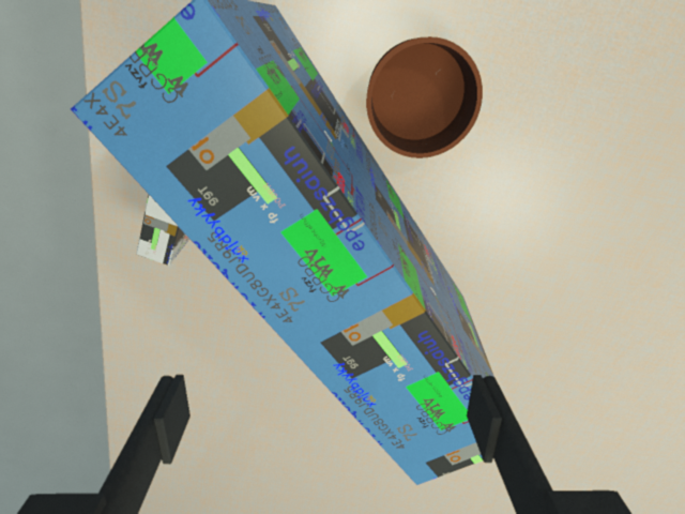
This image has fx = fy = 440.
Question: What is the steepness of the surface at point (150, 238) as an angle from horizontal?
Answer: 0 degrees.

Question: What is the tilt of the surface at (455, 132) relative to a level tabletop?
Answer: 87 degrees.

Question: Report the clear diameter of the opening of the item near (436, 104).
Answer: 2.2 inches.

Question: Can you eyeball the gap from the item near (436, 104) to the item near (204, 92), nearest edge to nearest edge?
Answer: 0.4 inches.

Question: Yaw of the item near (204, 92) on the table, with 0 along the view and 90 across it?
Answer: 37 degrees.

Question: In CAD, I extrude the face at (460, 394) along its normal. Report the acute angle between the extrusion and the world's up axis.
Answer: 0 degrees.

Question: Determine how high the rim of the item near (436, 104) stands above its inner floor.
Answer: 1.1 inches.

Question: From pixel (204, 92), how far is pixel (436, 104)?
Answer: 6.4 inches.

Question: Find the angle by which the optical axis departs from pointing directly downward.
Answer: 29 degrees.

